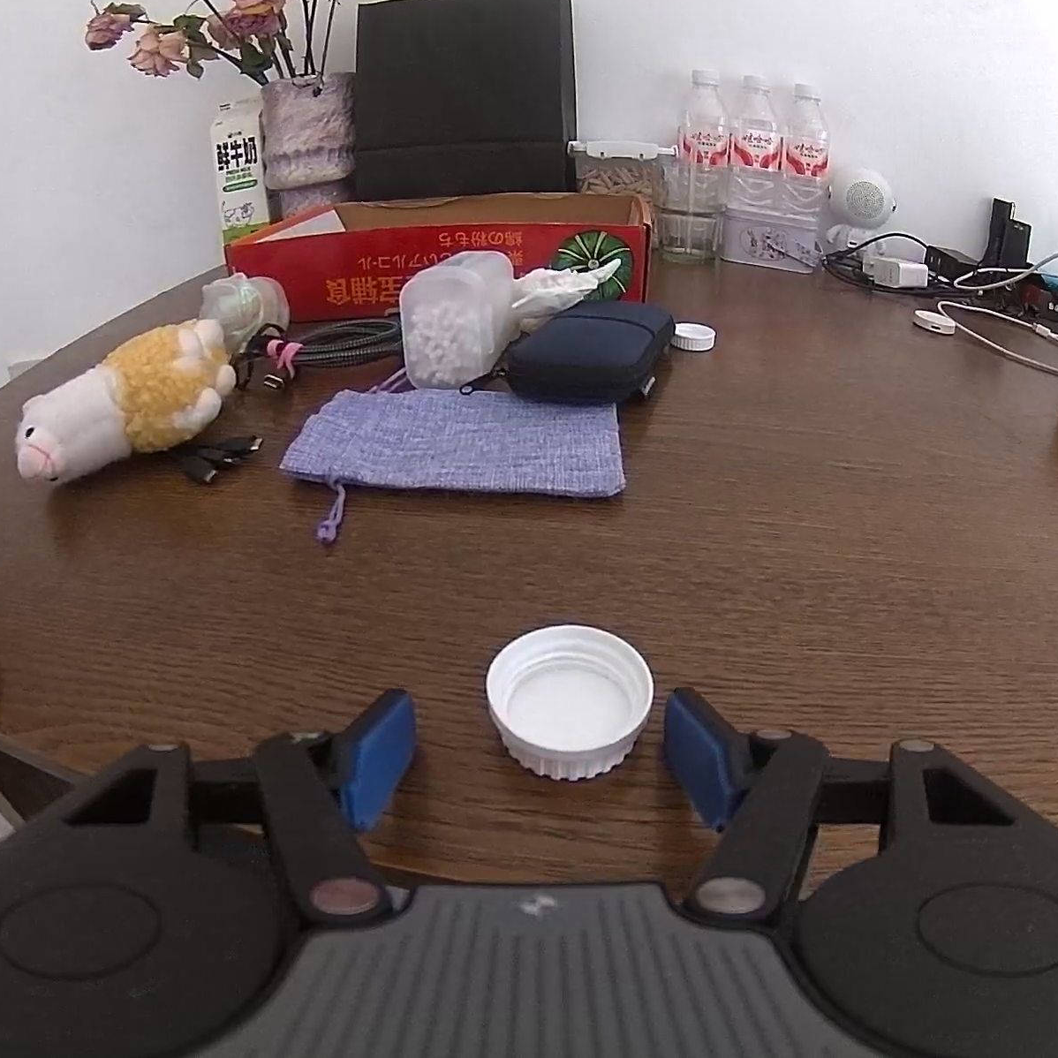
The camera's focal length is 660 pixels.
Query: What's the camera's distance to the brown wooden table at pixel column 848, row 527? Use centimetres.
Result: about 24.2 centimetres
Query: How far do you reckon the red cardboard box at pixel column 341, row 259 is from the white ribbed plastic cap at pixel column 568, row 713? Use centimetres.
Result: about 37.0 centimetres
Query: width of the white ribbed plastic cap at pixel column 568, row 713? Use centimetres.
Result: about 4.0 centimetres
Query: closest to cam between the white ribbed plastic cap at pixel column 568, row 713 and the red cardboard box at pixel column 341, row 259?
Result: the white ribbed plastic cap
